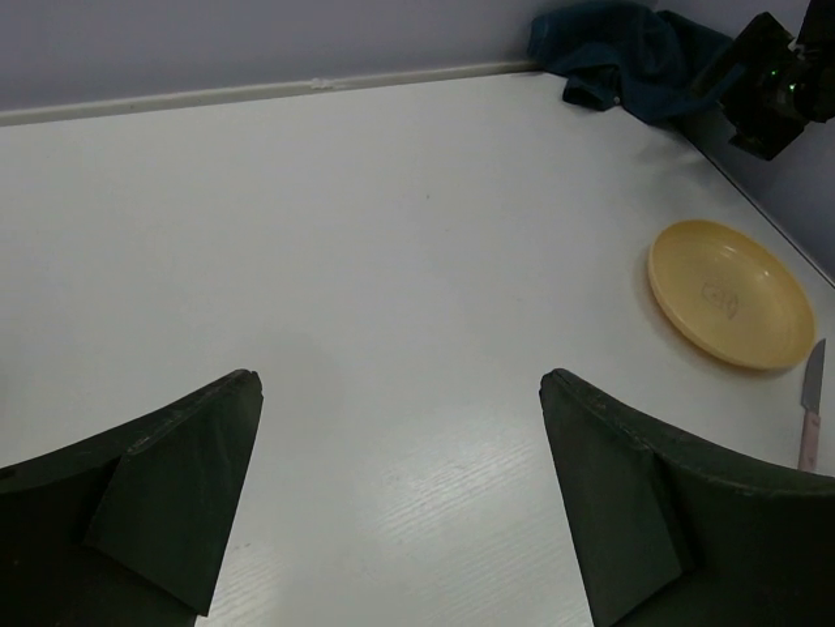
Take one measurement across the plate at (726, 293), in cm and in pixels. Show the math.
Real span ≈ 19.4 cm
Edge pixels: (664, 230), (796, 362)
Span in pixels = sqrt((796 - 664)^2 + (362 - 230)^2) = 187 px
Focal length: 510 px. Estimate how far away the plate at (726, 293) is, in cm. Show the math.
Distance = focal length * real span / span in pixels = 510 * 19.4 / 187 = 52.9 cm
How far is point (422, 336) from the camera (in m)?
0.46
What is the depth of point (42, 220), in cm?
44.0
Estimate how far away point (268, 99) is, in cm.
59.2
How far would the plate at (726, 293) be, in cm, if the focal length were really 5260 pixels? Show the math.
Distance = focal length * real span / span in pixels = 5260 * 19.4 / 187 = 545.7 cm
